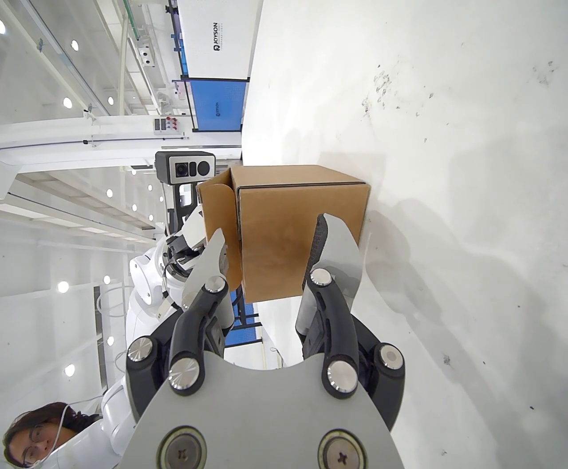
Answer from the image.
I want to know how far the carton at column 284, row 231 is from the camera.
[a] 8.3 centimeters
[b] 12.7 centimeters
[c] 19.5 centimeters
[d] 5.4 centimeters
[b] 12.7 centimeters
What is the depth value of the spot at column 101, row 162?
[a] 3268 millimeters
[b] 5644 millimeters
[a] 3268 millimeters
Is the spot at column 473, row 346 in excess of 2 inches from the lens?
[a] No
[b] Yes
[b] Yes
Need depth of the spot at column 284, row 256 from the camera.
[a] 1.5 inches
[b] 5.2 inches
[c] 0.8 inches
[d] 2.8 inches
[b] 5.2 inches
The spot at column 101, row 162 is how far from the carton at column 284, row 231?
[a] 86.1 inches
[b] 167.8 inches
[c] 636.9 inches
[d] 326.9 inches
[b] 167.8 inches
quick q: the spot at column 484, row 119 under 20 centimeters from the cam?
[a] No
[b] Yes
[b] Yes
